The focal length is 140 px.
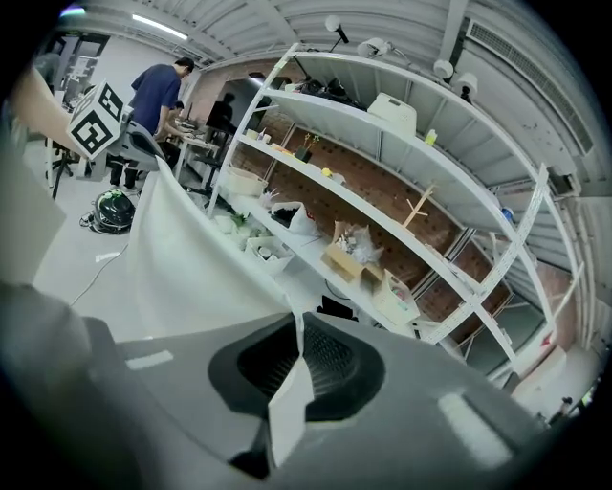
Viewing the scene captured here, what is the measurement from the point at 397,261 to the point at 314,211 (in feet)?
3.07

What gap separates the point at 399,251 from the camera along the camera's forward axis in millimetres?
1154

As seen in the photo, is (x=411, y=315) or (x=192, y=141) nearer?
(x=411, y=315)

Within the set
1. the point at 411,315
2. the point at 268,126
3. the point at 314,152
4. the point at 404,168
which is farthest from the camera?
the point at 268,126

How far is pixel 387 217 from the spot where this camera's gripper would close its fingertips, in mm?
683

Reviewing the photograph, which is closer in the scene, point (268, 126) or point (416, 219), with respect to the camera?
point (416, 219)

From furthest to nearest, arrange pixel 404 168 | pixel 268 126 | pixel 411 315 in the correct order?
pixel 268 126
pixel 404 168
pixel 411 315

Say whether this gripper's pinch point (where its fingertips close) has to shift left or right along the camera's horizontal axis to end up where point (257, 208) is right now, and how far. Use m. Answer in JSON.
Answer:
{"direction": "left", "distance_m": 0.323}

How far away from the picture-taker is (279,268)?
1136mm

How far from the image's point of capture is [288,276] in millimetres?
1233

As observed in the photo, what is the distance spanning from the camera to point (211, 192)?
180.1 centimetres

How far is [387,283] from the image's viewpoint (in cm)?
71.9

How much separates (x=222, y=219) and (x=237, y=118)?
3.592ft

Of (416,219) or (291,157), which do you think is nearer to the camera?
(291,157)

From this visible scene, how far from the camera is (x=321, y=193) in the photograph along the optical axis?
54.30 inches

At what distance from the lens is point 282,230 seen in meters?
0.92

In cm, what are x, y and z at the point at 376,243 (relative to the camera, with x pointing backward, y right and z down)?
(-123.6, 66.7, 1.4)

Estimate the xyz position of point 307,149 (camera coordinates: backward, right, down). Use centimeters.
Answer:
(-90.9, 2.9, -64.6)

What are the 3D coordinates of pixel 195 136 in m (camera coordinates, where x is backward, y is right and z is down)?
(-1.534, -1.583, -1.554)

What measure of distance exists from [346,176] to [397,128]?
73.8 cm

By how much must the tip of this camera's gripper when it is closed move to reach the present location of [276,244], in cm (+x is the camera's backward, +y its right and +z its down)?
(-112.3, -22.2, -3.2)

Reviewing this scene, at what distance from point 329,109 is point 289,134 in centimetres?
82.3

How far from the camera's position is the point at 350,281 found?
2.569 ft

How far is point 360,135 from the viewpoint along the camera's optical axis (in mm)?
818

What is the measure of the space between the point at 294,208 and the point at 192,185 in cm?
210.2

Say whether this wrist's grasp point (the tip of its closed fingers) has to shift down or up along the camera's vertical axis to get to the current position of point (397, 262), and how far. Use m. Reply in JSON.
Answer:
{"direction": "down", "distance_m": 0.136}

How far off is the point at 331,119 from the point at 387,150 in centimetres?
43.6
